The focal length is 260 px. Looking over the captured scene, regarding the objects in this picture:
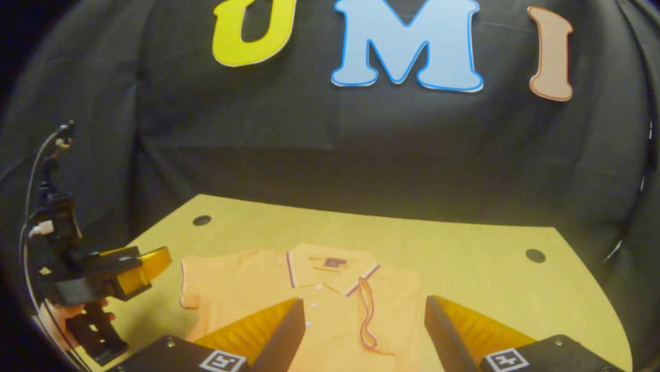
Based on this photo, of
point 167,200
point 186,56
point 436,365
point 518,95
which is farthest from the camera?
point 167,200

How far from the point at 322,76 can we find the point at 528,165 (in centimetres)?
57.1

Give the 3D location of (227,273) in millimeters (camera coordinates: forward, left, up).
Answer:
(420, 202, -184)

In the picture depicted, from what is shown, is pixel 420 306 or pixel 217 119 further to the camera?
pixel 217 119

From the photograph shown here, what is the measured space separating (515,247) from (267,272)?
54.1 cm

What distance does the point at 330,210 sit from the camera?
671 mm

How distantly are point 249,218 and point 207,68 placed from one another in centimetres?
52.5

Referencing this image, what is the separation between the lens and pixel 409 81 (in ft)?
1.625

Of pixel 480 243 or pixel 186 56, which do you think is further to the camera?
pixel 186 56

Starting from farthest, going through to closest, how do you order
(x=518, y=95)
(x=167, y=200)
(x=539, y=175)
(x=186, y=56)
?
(x=167, y=200) > (x=186, y=56) > (x=539, y=175) > (x=518, y=95)

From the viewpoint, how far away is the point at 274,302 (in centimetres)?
36.0

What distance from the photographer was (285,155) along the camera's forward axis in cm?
64.5

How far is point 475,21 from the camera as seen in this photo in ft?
1.252

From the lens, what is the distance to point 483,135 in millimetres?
487

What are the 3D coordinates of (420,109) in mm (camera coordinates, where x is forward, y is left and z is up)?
(512, -199, 200)

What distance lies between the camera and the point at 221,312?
1.061ft

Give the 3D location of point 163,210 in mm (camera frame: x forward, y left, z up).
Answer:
(795, 648, -96)

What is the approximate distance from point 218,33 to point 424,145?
27.75 inches

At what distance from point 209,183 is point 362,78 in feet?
1.928

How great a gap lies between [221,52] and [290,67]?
0.243m

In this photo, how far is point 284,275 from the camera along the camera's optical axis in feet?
1.378

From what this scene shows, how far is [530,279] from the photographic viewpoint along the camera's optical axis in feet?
1.095

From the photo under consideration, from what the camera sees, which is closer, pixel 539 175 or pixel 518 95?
pixel 518 95
